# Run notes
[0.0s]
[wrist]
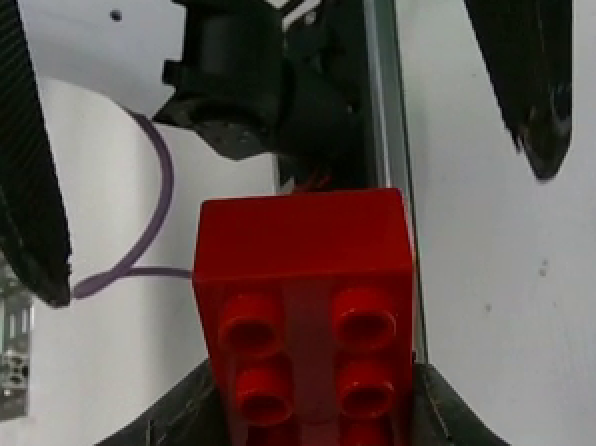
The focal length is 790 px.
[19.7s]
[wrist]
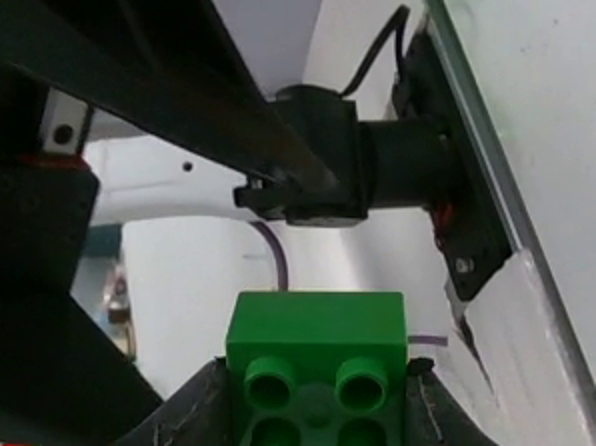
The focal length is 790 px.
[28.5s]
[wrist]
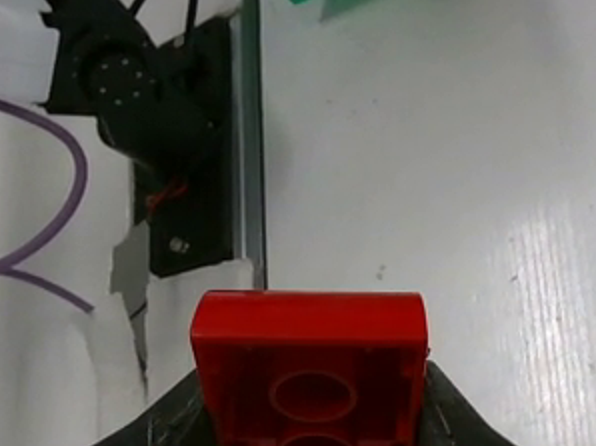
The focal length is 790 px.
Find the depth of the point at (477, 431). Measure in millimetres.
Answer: about 101 millimetres
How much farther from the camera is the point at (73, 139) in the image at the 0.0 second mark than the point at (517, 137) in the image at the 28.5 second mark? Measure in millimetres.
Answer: 428 millimetres
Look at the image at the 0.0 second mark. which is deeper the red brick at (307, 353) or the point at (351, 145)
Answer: the point at (351, 145)
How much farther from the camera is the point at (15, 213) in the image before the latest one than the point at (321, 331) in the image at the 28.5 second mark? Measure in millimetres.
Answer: 100 millimetres
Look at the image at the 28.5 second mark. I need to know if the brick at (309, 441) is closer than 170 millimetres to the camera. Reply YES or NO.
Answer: YES
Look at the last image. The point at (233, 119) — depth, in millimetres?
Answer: about 578 millimetres
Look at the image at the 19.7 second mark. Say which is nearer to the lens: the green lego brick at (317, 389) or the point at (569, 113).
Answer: the green lego brick at (317, 389)
